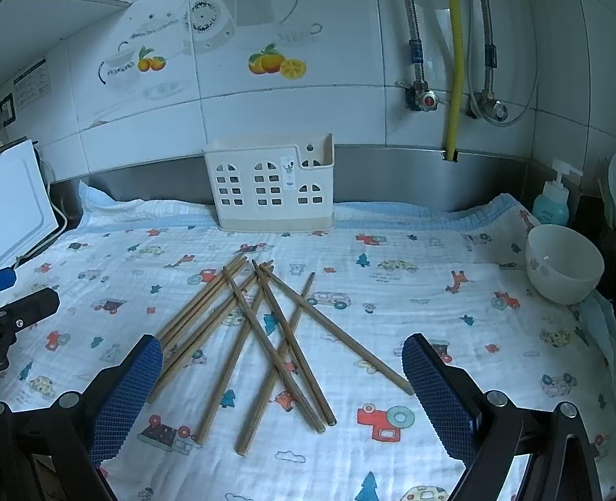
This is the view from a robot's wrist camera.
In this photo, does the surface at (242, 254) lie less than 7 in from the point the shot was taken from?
no
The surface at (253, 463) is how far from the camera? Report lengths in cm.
17.6 cm
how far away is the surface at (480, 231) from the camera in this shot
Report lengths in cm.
44.0 cm
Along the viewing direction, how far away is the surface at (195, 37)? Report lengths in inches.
16.1 in
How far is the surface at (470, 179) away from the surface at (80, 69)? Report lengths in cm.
83.9 cm
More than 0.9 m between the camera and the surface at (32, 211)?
no
